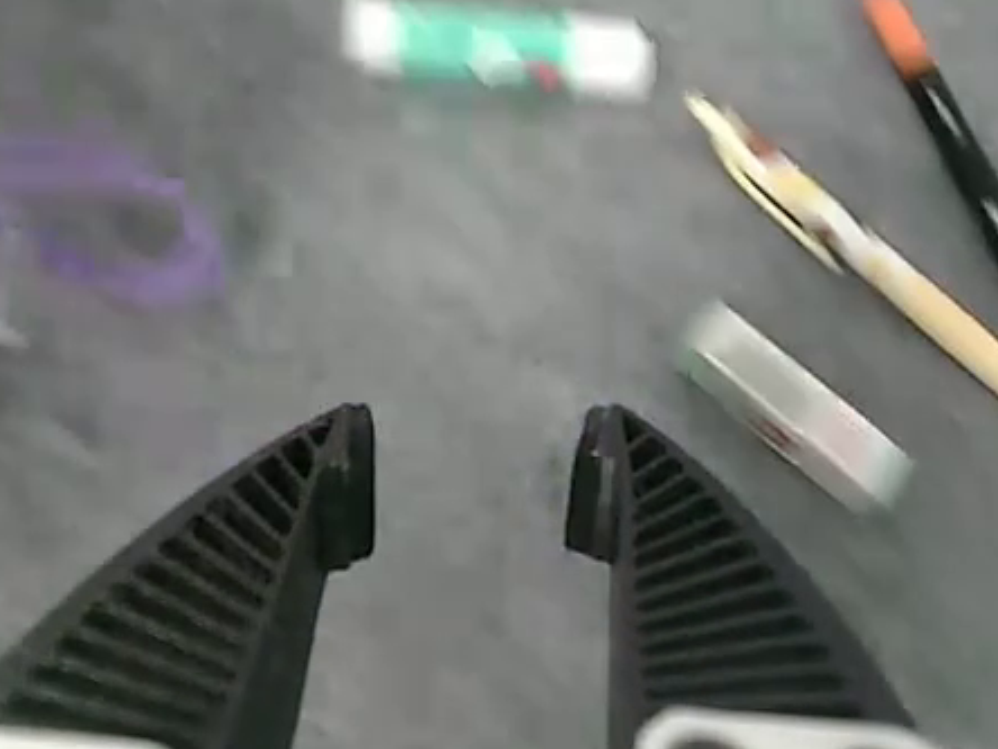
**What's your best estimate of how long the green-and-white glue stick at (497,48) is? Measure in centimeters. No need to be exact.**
9 centimeters

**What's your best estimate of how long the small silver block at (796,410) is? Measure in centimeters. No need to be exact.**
7 centimeters

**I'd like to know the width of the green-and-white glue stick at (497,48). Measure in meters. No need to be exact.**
0.02 meters

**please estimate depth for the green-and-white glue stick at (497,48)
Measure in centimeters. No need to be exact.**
28 centimeters

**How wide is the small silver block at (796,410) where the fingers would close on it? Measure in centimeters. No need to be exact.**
2 centimeters

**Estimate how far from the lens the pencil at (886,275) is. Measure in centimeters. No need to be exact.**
27 centimeters

